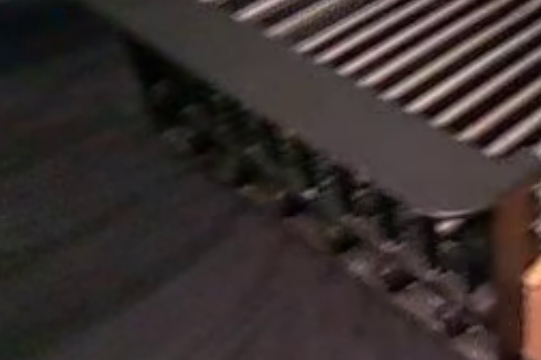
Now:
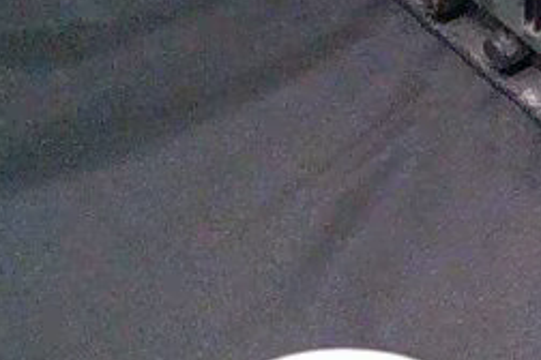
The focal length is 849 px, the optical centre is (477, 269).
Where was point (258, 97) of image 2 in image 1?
[148, 294]
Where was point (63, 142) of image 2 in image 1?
out of view
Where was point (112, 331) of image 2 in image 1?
out of view
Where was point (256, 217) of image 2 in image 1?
out of view
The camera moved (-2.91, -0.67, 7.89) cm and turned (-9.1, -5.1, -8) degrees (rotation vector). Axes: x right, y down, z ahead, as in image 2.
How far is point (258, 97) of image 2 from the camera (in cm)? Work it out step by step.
In image 1: (148, 294)
Lens distortion: small
Without the rotation = (148, 294) rotated by (9.1, 5.1, 8) degrees = (238, 120)
Parallax in y = 120 - 97 = 23 px
Pixels from centre = 120 - 269 = -149 px
Depth = (focal length · move down - pixels from centre · move ahead) / parallax = (849 · (-0.67) - (-149) · 7.89) / 23 = (-568.83 - (-1175.61)) / 23 = 606.78 / 23 = 26.4 cm
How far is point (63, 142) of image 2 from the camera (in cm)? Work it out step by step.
In image 1: out of view, so can't triangulate
Depth ≈ 25.0 cm
